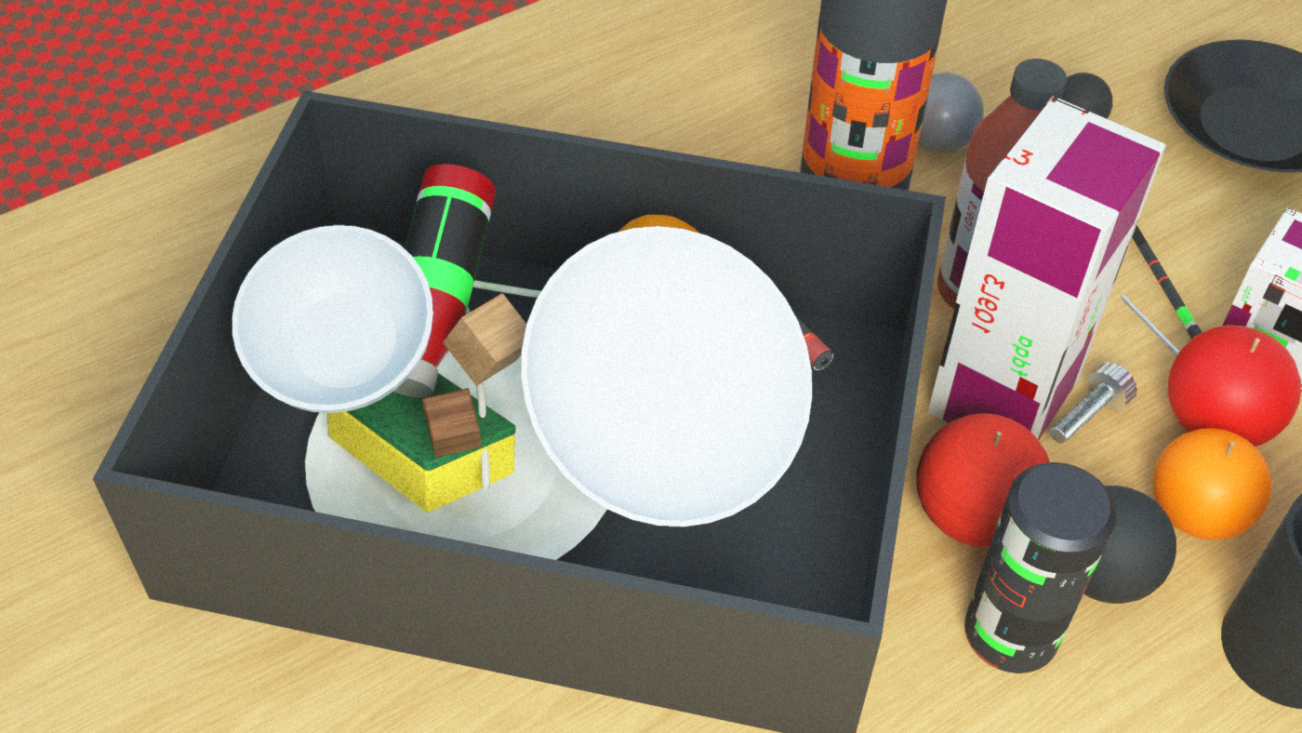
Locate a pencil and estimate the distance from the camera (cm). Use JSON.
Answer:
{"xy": [1165, 284], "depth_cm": 102.5}

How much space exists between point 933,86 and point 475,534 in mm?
452

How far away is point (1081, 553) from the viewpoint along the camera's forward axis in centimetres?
75.2

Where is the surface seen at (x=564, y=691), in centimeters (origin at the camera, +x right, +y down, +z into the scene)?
(-4.7, 17.7, 84.2)

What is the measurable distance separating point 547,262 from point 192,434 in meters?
0.267

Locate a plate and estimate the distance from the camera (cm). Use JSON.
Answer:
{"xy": [1241, 101], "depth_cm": 114.2}

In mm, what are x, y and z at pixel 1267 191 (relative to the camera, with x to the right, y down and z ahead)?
(434, -123, 1090)

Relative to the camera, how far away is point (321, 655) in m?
0.854

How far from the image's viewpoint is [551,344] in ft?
2.795

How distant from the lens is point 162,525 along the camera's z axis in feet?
2.631

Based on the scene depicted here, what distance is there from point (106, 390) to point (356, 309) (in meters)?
0.197

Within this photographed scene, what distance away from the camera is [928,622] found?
0.872 metres

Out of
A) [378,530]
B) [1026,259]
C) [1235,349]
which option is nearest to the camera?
[378,530]

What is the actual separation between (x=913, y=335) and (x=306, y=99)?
40.2 cm

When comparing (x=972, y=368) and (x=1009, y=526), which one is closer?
(x=1009, y=526)

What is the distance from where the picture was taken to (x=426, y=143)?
3.169 ft

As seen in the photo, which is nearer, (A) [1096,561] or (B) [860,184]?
(A) [1096,561]

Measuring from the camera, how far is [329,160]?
998 millimetres

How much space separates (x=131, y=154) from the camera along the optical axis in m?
2.050
